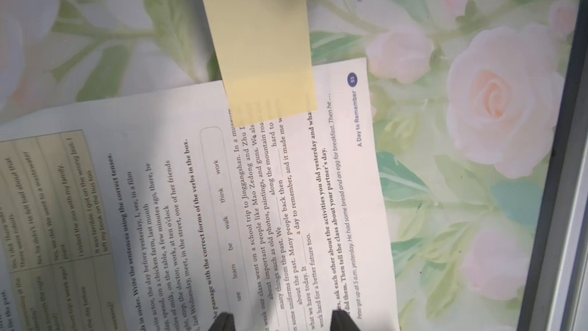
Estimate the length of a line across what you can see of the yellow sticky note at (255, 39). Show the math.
Physical span ≈ 5.7 cm
Opposite edges: (215, 48), (308, 28)
Apparent span = √((308 - 215)² + (48 - 28)²) = 95 px
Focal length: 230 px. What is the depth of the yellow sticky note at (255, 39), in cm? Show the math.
Depth = focal length × physical span / apparent span = 230 × 5.7 / 95 = 13.8 cm
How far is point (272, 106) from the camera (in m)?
0.138
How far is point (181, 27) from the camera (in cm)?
13.4
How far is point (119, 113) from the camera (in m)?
0.132
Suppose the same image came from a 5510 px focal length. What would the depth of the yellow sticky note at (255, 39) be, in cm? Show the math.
Depth = focal length × physical span / apparent span = 5510 × 5.7 / 95 = 330.6 cm
